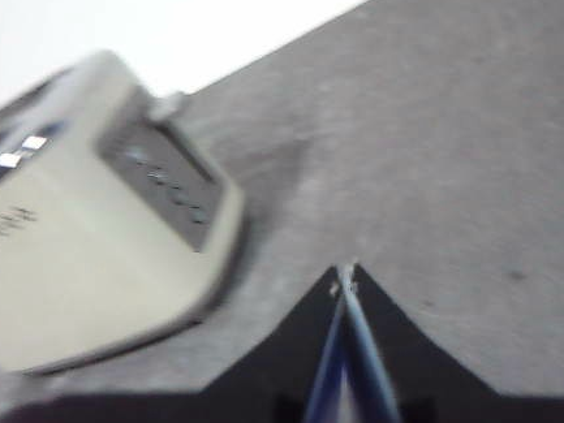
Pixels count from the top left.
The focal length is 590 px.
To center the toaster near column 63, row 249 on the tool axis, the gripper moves 184 mm to the left and 117 mm down.
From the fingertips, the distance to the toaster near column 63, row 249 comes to 321 mm.
